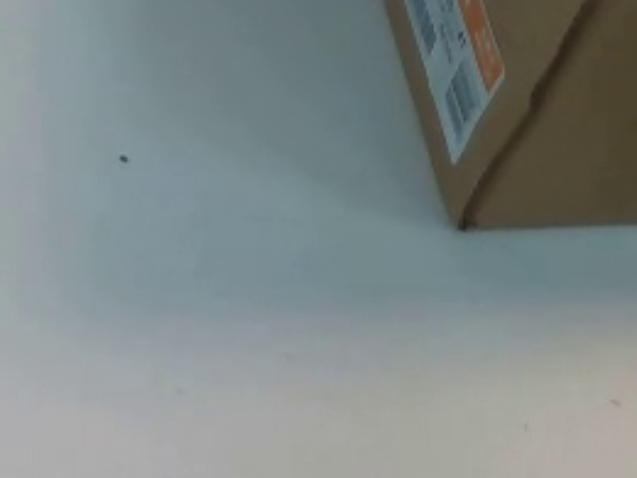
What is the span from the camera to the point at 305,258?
0.471 m

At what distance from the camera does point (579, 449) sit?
1.506 ft

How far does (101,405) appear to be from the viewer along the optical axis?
42.9cm

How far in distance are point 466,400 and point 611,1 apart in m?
0.132

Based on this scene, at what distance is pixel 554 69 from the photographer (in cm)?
42.0

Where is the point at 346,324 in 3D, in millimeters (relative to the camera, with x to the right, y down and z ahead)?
(9, 27, 462)

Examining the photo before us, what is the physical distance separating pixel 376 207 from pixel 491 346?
0.195ft

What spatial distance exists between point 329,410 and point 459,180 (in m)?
0.088

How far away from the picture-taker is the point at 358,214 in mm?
485

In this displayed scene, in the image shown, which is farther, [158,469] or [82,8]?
[82,8]

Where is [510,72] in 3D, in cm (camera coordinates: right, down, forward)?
(5.6, -4.9, 43.4)

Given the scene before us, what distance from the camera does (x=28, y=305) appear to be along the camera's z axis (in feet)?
1.445

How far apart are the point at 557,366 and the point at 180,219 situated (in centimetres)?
12.8

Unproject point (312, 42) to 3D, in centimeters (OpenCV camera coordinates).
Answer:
(-0.2, -6.9, 51.9)

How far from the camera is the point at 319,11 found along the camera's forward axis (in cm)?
52.8

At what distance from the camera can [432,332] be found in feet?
1.535

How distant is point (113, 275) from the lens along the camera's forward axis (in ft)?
1.482

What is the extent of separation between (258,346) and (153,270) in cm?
4.0
